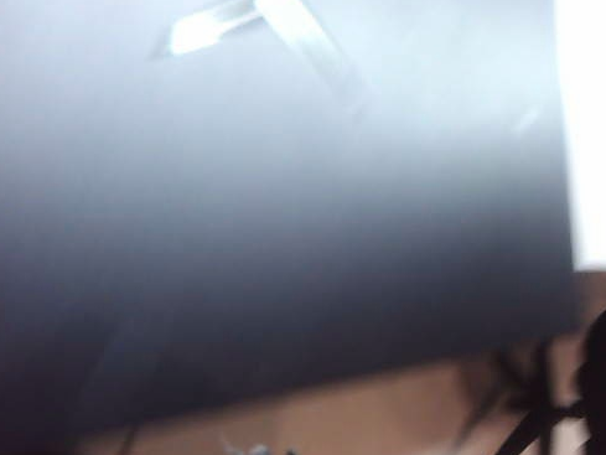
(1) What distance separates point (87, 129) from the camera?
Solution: From the viewpoint of this photo, point (87, 129) is 9.5 cm away.
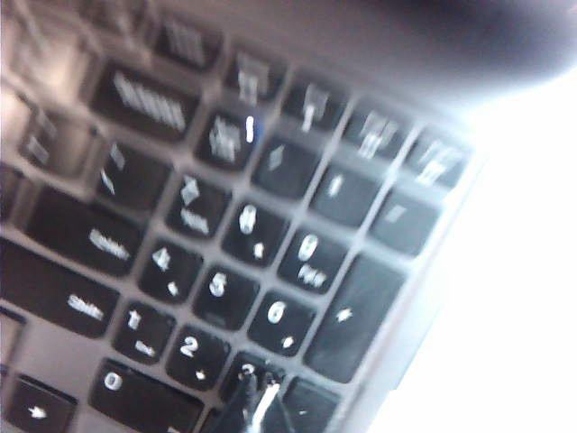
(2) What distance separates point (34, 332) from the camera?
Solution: From the viewpoint of this photo, point (34, 332) is 10.6 cm away.
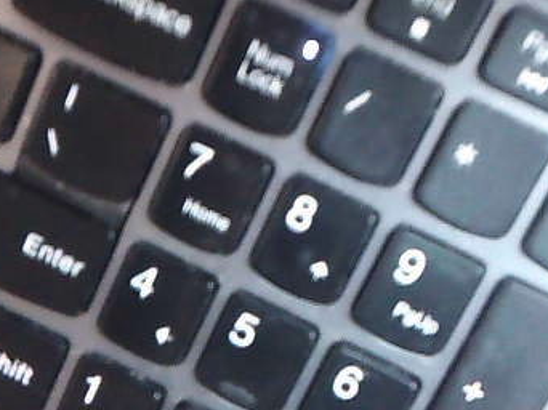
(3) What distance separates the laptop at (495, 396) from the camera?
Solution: From the viewpoint of this photo, the laptop at (495, 396) is 9.8 cm away.
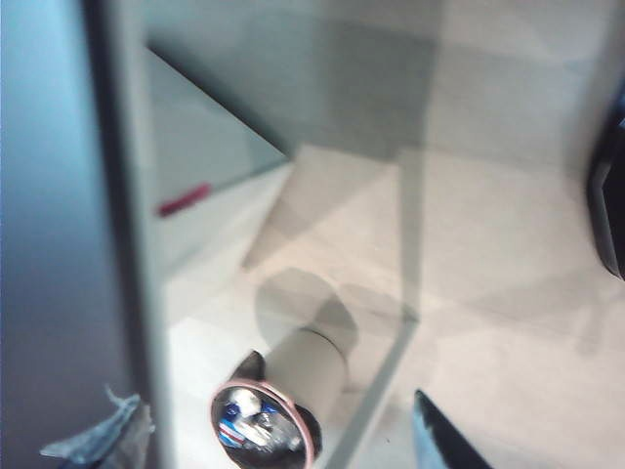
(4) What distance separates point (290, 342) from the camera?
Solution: From the viewpoint of this photo, point (290, 342) is 100.7 cm away.
